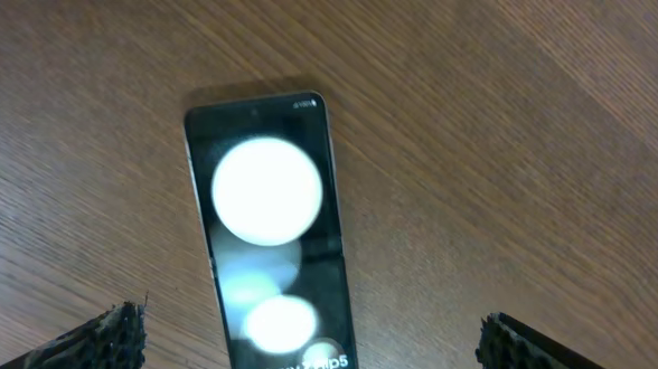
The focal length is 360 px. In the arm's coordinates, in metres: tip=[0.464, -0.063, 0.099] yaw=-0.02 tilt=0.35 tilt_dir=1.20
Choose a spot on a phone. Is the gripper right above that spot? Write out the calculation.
Phone: pixel (270, 242)
Going straight down, the gripper lands at: (294, 241)
Gap right in the image ≈ -0.013 m
Gap up in the image ≈ 0.000 m
Image right, in the arm's axes = (cos(yaw), sin(yaw)) = (cos(-0.02), sin(-0.02)) = (1.000, -0.020)
Image up, in the arm's axes = (-sin(yaw), cos(yaw)) = (0.020, 1.000)
Move = gap right × image right + gap up × image up = -0.013 × (1.000, -0.020) + 0.000 × (0.020, 1.000) = (-0.013, 0.000) m
Target = tip + move = (0.464, -0.063) + (-0.013, 0.000) = (0.451, -0.063) m
Distance to move = √((-0.013)² + 0.000²) = 0.013 m
Lined up (within 0.02 m)? 0.013 < 0.02, so yes
